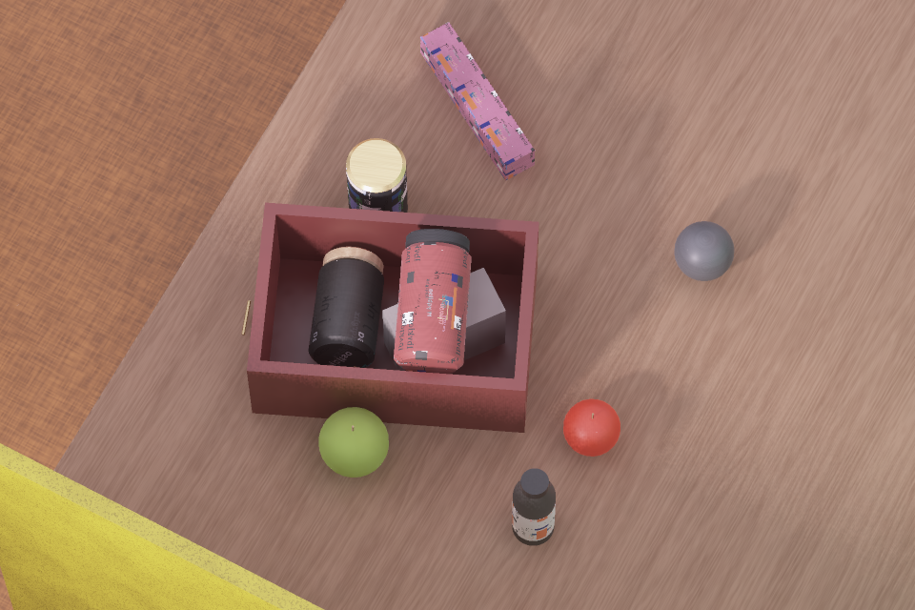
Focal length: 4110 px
Please report the distance between the lens and the box at <477, 101>.
Answer: 462 centimetres
Please report the distance between the lens and the can at <376, 176>.
Answer: 449 centimetres
Please report the distance between the lens and the jar at <433, 301>.
Answer: 439 centimetres
Please report the distance between the lens and point <642, 533>.
Answer: 446 centimetres
Please report the distance between the lens and point <893, 379>.
Answer: 453 centimetres
Please report the distance between the lens and point <669, 315>.
Answer: 456 centimetres
Where along the depth axis is point <494, 455>, counting from the camera?
Answer: 449 centimetres
